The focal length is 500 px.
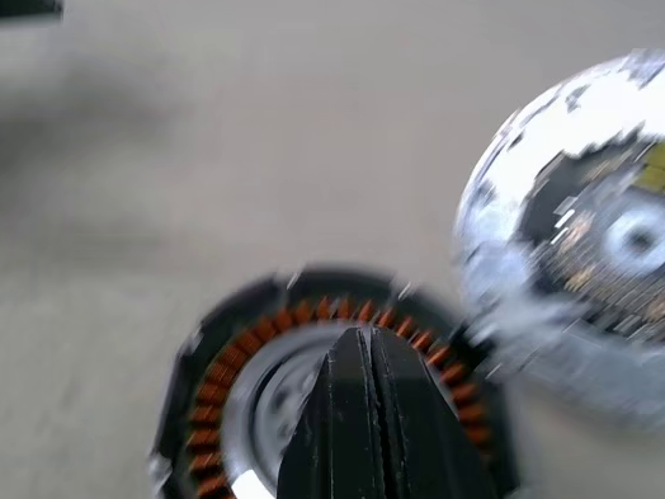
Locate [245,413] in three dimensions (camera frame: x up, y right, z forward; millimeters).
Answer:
(-36, -19, 107)

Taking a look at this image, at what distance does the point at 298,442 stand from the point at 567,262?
0.322ft

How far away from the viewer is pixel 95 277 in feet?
0.485

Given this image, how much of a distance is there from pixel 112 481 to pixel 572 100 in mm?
157

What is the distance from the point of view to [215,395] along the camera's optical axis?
0.354 feet

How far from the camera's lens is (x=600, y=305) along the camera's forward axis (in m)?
0.130

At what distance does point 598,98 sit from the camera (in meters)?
0.139

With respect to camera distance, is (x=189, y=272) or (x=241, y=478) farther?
(x=189, y=272)

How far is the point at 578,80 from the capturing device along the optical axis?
0.466 feet

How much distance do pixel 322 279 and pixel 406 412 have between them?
0.193 feet

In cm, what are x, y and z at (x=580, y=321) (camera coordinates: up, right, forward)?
(-1.9, 6.4, 13.0)

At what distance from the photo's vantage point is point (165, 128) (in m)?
0.194

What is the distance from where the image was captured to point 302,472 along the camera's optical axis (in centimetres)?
6.3

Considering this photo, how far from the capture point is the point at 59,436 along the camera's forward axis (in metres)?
0.122

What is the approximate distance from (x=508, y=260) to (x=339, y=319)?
0.053 m

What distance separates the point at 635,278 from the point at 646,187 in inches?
0.97

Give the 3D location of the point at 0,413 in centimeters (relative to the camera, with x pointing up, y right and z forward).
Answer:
(-4.3, -8.7, 12.5)

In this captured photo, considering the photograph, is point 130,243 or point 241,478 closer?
point 241,478

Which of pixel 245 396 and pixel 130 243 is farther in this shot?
pixel 130 243

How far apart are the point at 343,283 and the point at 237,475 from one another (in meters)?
0.051

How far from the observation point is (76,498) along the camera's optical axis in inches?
4.51
